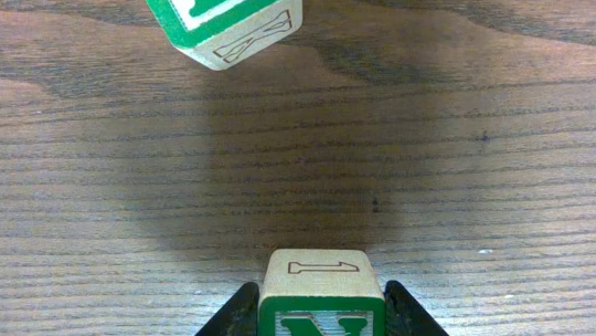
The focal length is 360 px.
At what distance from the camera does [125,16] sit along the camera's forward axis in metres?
0.103

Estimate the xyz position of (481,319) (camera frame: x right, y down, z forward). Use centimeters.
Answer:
(6.0, 5.0, 11.2)

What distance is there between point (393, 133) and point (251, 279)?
0.205ft

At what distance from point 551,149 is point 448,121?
0.034m

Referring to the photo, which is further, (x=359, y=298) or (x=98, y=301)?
(x=98, y=301)

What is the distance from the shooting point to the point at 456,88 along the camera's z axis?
10.4 cm

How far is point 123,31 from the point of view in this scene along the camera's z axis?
4.09 inches

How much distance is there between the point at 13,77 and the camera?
10.6cm

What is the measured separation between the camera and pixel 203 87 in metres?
0.105

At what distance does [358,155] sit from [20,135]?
0.325ft

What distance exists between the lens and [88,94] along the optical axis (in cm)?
10.6

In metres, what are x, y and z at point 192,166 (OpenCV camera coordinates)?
(-0.031, 0.000, 0.108)

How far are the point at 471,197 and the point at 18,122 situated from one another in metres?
0.137

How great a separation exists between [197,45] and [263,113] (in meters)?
0.034

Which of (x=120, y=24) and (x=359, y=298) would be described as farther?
(x=120, y=24)

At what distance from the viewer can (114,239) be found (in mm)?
111

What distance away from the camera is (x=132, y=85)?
10.6 cm

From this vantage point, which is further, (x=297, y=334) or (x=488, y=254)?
(x=488, y=254)

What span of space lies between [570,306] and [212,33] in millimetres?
134

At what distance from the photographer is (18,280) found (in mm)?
114

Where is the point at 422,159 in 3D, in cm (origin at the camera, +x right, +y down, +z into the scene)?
(3.8, -0.2, 10.7)
